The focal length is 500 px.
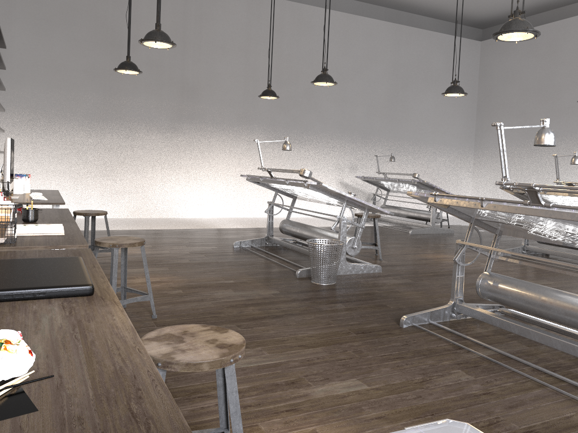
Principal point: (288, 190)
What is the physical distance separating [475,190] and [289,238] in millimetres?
6967

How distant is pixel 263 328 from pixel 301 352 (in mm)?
442

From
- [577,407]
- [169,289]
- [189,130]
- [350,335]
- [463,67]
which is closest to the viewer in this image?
[577,407]

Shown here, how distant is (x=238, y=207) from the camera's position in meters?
9.80

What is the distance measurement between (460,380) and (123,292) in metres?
2.27

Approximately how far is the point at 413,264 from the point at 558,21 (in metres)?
7.84

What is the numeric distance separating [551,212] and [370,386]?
49.4 inches

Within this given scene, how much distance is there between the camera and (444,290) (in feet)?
14.8

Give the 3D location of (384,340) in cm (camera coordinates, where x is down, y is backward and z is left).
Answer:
(93, -308, -59)

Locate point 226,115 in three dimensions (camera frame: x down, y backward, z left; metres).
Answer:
(-1.43, -9.56, 1.20)

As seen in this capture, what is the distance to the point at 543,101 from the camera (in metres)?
10.8

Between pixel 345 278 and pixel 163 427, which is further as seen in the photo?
pixel 345 278

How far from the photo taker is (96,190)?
8609mm

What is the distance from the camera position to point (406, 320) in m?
3.39

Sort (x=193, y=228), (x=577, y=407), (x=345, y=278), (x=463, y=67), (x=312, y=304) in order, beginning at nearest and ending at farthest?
1. (x=577, y=407)
2. (x=312, y=304)
3. (x=345, y=278)
4. (x=193, y=228)
5. (x=463, y=67)

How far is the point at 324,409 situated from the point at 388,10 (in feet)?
36.5

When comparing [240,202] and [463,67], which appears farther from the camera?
[463,67]

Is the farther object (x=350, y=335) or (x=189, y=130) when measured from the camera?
(x=189, y=130)

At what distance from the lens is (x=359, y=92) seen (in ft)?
35.7

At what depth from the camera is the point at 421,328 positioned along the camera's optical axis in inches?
132

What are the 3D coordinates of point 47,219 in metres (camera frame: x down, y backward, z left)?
(0.17, -3.02, 1.46)

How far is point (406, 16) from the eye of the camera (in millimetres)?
12009

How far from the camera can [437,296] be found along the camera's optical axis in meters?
4.25
